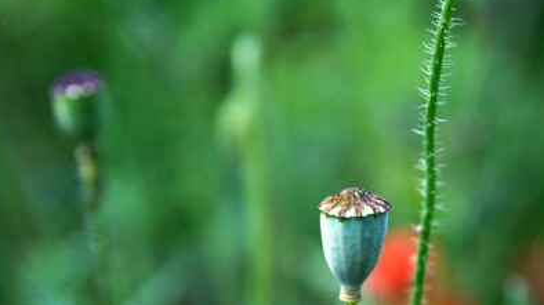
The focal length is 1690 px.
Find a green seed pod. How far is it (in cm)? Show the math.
Pixel: (352, 236)
Endpoints: (348, 301), (356, 188)
Size in pixels = √((356 - 348)² + (301 - 188)²) = 113 px
Actual size ≈ 1.7 cm
Distance = focal length × actual size / size in pixels = 1690 × 1.7 / 113 = 25.4 cm
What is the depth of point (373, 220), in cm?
25.9
